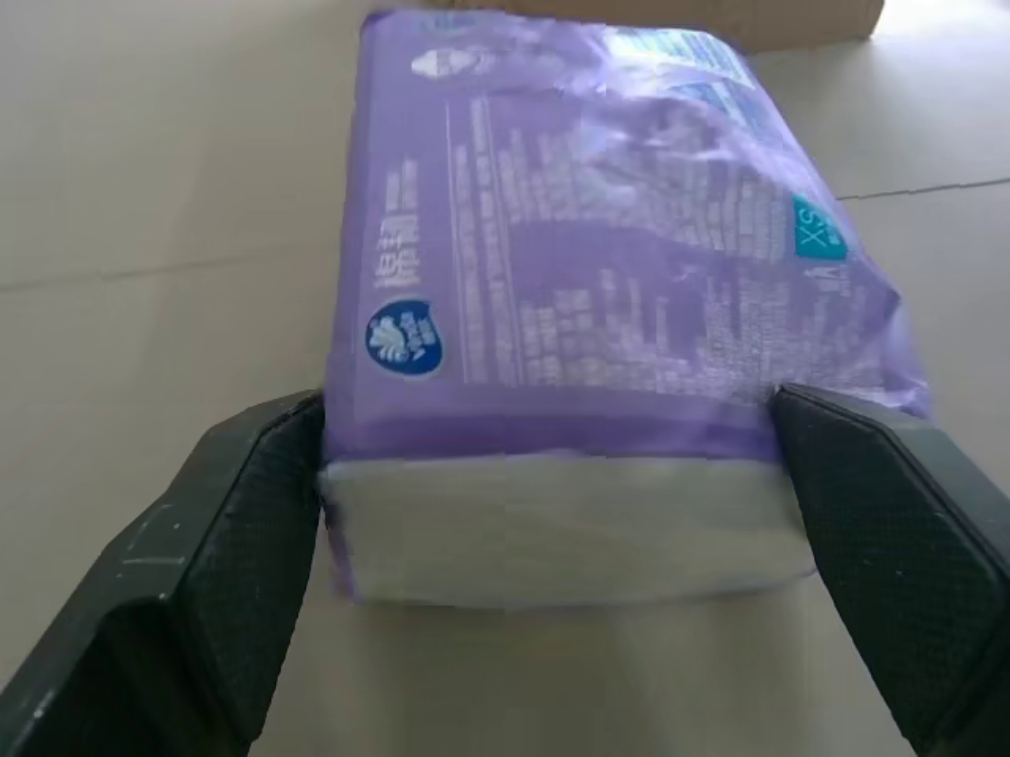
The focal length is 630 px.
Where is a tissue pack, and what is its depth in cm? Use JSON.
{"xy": [600, 268], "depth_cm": 9.5}
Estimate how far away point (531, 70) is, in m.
0.124
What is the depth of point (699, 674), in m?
0.101
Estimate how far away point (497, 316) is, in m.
0.089
